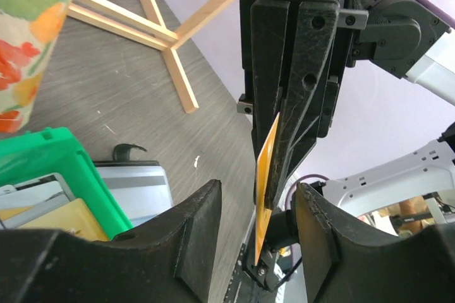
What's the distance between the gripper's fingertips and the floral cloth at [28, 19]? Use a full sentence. The separation between the fingertips and the floral cloth measures 0.141 m.
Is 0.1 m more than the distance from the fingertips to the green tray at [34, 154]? no
